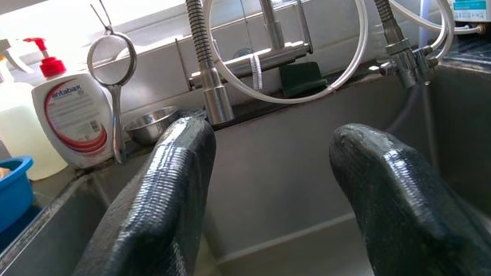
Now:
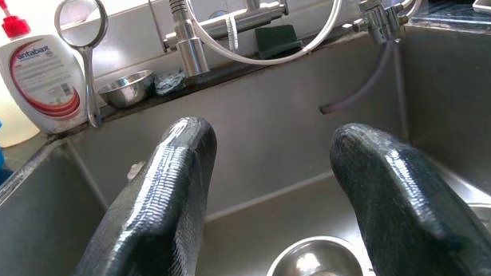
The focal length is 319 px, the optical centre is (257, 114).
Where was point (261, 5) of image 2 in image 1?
[286, 45]
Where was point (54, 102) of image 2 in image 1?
[83, 138]
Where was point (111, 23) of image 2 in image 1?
[139, 61]
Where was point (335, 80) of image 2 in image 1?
[361, 119]
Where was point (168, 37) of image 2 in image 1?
[194, 76]
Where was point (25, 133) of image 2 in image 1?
[54, 167]
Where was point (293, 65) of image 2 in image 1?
[317, 103]
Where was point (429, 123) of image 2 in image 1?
[463, 165]
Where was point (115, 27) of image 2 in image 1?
[143, 65]
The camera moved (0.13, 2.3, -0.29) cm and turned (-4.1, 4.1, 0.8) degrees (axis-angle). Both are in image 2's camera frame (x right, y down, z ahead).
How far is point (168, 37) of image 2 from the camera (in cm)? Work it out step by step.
Same point in image 1: (194, 76)
Lens distortion: small
Without the rotation = (194, 76) rotated by (4.1, -4.1, -0.8) degrees = (168, 53)
Shift in y = 53 - 37 = 16 px
Pixels from centre = 53 - 114 = -61 px
Depth = (focal length * move down - pixels from centre * move ahead) / shift = (319 * 2.3 - (-61) * (-0.29)) / 16 = (733.7 - 17.69) / 16 = 716.01 / 16 = 44.8 cm
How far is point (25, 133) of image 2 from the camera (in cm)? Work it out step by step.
Same point in image 1: (54, 167)
Lens distortion: small
Without the rotation = (54, 167) rotated by (4.1, -4.1, -0.8) degrees = (23, 149)
Shift in y = 149 - 133 = 16 px
Pixels from centre = 149 - 114 = 35 px
Depth = (focal length * move down - pixels from centre * move ahead) / shift = (319 * 2.3 - 35 * (-0.29)) / 16 = (733.7 - (-10.15)) / 16 = 743.85 / 16 = 46.5 cm
